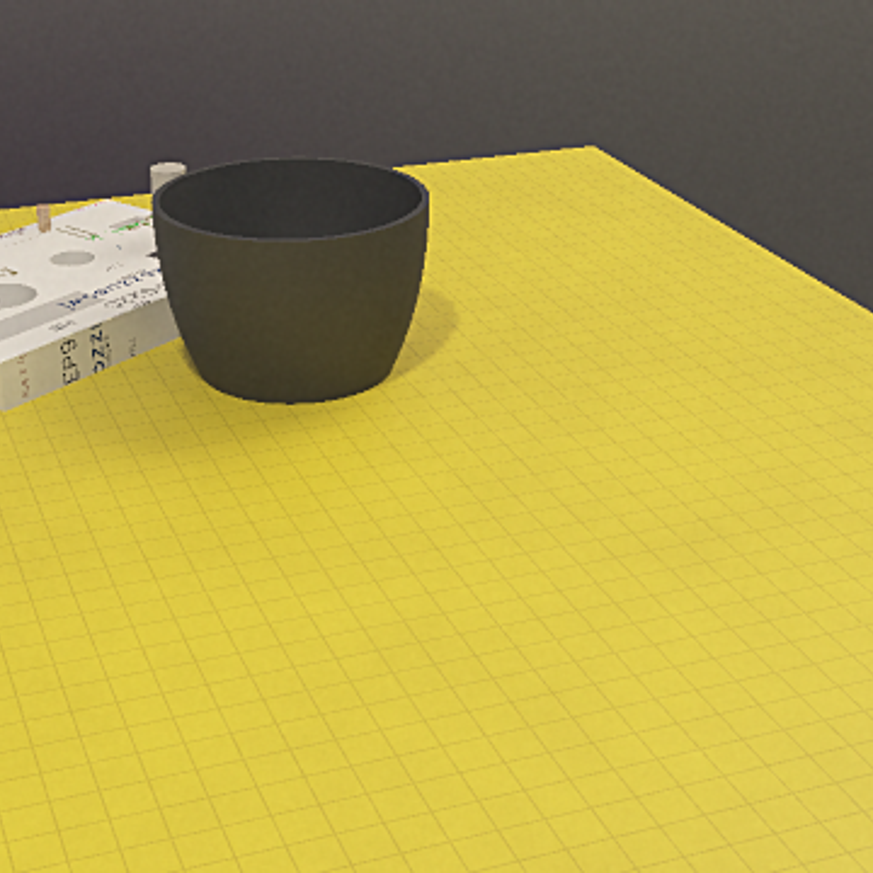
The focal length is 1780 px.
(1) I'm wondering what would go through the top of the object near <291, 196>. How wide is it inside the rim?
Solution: 0.10 metres
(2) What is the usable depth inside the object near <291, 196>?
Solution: 0.06 metres
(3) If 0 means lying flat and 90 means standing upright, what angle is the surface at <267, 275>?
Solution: 86°
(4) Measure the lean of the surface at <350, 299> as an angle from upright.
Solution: 8°
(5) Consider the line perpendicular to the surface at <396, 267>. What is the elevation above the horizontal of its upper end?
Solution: 5°
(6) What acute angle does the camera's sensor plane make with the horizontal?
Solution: 65°
